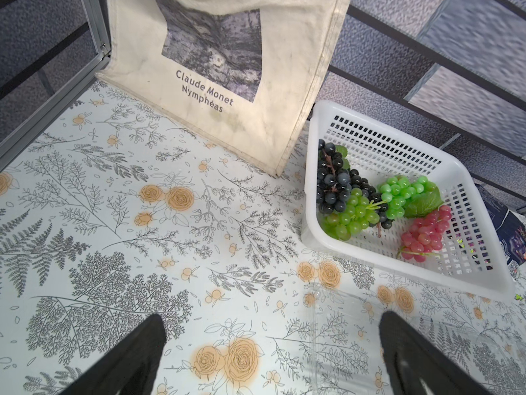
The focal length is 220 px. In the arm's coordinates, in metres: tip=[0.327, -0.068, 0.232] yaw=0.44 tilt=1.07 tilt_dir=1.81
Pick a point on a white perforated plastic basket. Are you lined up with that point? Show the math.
White perforated plastic basket: at (387, 152)
Spot straight below the gripper: (210, 337)
Error right in the picture ≈ 0.301 m
Error up in the picture ≈ 0.298 m
Picture right, in the arm's axes = (cos(yaw), sin(yaw)) = (cos(0.44), sin(0.44)) = (0.905, 0.426)
Picture up, in the arm's axes = (-sin(yaw), cos(yaw)) = (-0.426, 0.905)
Move = error right * picture right + error up * picture up = 0.301 * (0.905, 0.426) + 0.298 * (-0.426, 0.905) = (0.145, 0.398) m
New position = tip + move = (0.327, -0.068) + (0.145, 0.398) = (0.472, 0.330) m
Length of the move = sqrt(0.145^2 + 0.398^2) = 0.424 m
Lined up (within 0.02 m)? 0.424 >= 0.02, so no
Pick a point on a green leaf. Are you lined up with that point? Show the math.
Green leaf: at (427, 202)
Spot straight below the gripper: (210, 337)
Error right in the picture ≈ 0.371 m
Error up in the picture ≈ 0.208 m
Picture right, in the arm's axes = (cos(yaw), sin(yaw)) = (cos(0.44), sin(0.44)) = (0.905, 0.426)
Picture up, in the arm's axes = (-sin(yaw), cos(yaw)) = (-0.426, 0.905)
Move = error right * picture right + error up * picture up = 0.371 * (0.905, 0.426) + 0.208 * (-0.426, 0.905) = (0.247, 0.346) m
New position = tip + move = (0.327, -0.068) + (0.247, 0.346) = (0.574, 0.278) m
Length of the move = sqrt(0.247^2 + 0.346^2) = 0.425 m
Lined up (within 0.02 m)? 0.425 >= 0.02, so no
